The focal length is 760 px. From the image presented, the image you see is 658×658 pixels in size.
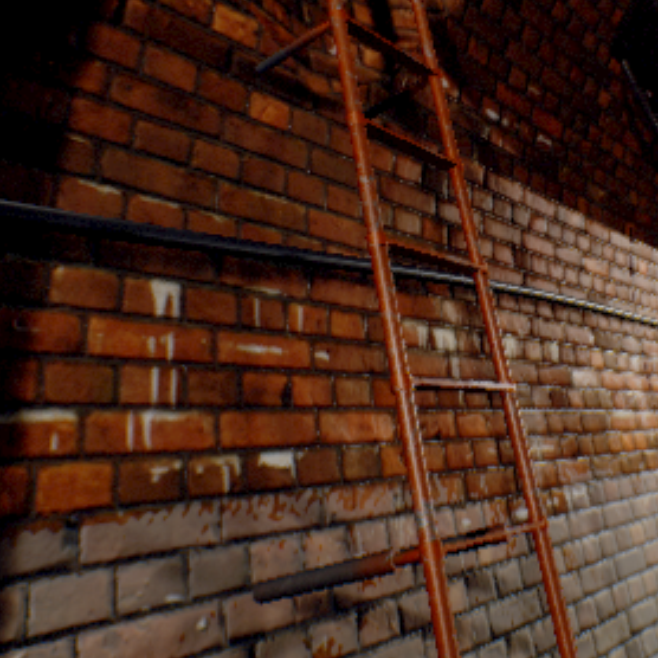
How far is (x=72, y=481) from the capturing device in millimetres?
1572

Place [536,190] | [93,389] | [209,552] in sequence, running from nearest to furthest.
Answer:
[93,389] → [209,552] → [536,190]

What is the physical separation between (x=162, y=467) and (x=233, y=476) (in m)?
0.18

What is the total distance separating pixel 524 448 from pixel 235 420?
0.68 m

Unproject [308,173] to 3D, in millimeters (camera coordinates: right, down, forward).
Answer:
(-53, -451, 2178)

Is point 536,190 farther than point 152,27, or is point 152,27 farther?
point 536,190

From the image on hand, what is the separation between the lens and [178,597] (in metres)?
1.68

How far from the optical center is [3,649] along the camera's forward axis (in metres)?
1.44

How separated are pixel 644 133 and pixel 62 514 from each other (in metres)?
3.53

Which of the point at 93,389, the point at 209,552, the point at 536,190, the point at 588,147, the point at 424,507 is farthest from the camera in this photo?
the point at 588,147

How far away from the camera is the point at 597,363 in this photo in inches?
136

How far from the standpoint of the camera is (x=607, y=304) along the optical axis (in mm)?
3697

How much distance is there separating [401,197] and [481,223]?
51 cm

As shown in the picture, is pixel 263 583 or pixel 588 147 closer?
pixel 263 583

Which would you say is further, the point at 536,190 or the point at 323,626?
the point at 536,190

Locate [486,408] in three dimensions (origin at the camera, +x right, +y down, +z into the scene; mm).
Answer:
(552, 259, 2663)

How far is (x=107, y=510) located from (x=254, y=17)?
124cm

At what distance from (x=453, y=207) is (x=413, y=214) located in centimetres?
26

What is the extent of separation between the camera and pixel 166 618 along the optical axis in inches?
65.1

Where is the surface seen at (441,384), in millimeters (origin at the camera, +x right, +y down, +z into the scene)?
(249, 111, 1674)

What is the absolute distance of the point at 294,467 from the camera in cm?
197

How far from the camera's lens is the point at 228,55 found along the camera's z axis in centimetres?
196

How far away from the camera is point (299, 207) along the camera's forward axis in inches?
84.4
